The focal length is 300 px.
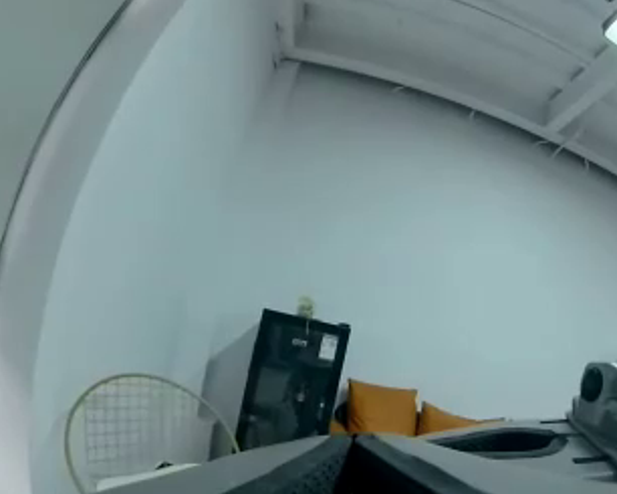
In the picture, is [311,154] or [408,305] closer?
[408,305]

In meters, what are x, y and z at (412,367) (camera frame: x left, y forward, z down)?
(-0.577, 1.553, 0.678)

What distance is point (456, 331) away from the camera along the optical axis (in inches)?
62.84

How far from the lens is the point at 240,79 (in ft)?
5.035

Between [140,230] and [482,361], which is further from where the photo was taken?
[482,361]

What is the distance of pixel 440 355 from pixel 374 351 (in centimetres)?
40.0

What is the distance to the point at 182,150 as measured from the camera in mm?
1182

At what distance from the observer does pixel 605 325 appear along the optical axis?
1.571 metres

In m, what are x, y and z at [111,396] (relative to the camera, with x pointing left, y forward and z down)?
(0.659, 0.854, 0.466)

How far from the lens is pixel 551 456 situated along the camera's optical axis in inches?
3.17

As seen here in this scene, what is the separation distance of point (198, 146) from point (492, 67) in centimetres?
191.2

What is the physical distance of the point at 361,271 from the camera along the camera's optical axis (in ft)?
5.531

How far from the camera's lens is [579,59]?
4.378ft

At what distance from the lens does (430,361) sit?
1.559 metres

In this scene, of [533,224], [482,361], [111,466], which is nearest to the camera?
[111,466]

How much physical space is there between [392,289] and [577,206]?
1655 mm

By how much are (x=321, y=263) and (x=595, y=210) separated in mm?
2197

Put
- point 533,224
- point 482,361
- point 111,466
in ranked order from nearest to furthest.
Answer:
point 111,466, point 482,361, point 533,224

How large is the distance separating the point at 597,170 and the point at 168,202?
3.058 meters

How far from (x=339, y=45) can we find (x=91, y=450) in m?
2.446

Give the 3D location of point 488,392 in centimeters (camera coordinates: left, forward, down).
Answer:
(-107.7, 150.2, 86.5)

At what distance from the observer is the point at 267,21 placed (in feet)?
5.267
